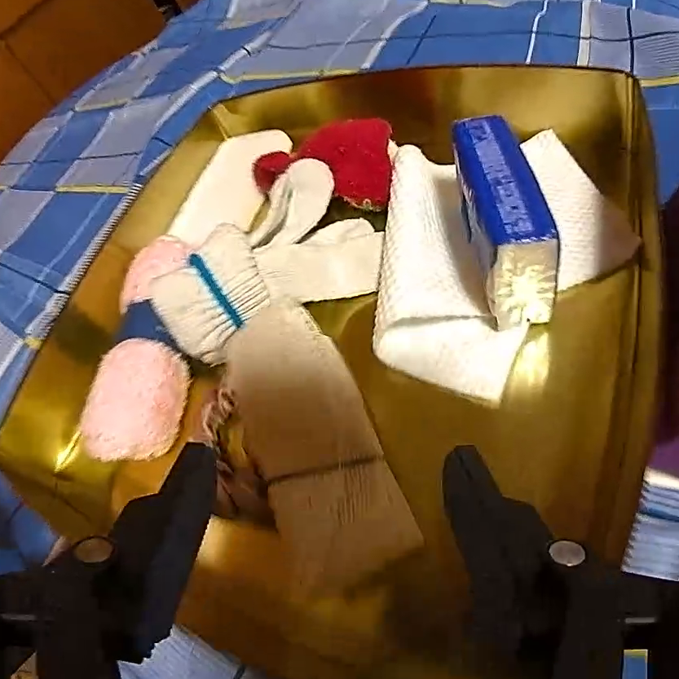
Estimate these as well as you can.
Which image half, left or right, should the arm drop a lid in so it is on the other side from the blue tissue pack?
left
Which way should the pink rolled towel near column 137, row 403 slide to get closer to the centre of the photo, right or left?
right
